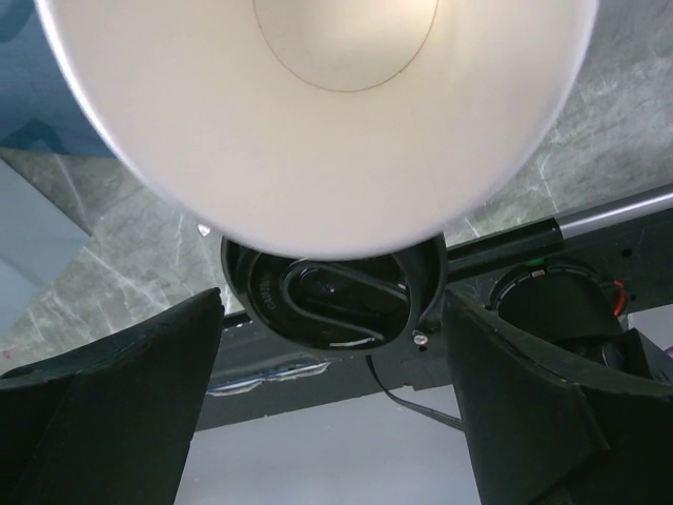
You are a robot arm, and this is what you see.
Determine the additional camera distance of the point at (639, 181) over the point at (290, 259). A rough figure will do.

8 centimetres.

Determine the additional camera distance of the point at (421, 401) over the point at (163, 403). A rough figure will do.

26 centimetres.

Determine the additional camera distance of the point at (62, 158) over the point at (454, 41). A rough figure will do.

13 centimetres.

